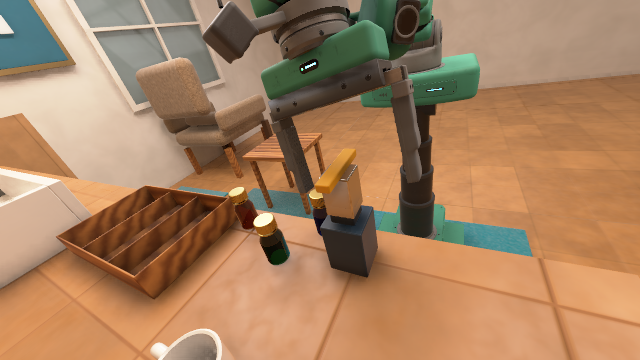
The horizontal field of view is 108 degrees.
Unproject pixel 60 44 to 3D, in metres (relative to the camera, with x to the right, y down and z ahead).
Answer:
(-2.279, -1.190, 2.061)

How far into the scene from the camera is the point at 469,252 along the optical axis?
0.968 feet

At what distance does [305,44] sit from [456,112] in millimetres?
3588

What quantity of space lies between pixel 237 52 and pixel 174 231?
420mm

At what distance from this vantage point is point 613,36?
2.912 metres

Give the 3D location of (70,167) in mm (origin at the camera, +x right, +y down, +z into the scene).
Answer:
(-2354, -118, 2215)

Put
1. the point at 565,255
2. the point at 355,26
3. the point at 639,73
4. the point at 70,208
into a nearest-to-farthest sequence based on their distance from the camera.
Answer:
the point at 355,26, the point at 70,208, the point at 565,255, the point at 639,73

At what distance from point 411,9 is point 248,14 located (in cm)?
477.1

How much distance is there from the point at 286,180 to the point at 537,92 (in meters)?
3.552

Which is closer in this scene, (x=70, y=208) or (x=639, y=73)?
(x=70, y=208)

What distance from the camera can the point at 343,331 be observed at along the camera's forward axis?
9.74 inches

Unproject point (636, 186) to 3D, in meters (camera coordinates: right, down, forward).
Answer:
(2.019, 0.041, 1.497)

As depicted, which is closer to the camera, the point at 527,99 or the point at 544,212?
the point at 544,212

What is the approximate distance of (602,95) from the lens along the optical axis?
2.683 m

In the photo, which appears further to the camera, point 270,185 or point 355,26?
point 270,185

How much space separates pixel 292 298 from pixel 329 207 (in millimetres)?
127

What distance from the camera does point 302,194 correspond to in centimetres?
181.0

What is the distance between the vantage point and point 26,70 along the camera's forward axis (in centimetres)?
190.7

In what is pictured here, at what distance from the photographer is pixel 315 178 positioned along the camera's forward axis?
95.93 inches

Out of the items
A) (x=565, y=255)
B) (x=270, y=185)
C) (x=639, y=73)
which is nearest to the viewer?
(x=565, y=255)

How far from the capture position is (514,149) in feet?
6.994

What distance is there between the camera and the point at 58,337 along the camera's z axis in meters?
0.315

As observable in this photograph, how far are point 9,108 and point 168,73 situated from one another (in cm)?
119.7
